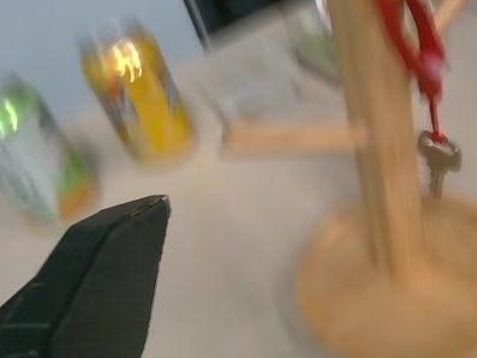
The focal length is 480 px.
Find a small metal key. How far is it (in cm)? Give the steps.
Position in the image: (439, 160)
Edges: (426, 165), (462, 154)
Span in pixels = √((462 - 426)² + (165 - 154)²) = 38 px
Actual span ≈ 1.7 cm
Distance = focal length · actual span / span in pixels = 480 · 1.7 / 38 = 21.5 cm
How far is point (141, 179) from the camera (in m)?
0.45
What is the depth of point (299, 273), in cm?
29.8
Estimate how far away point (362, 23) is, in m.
0.17
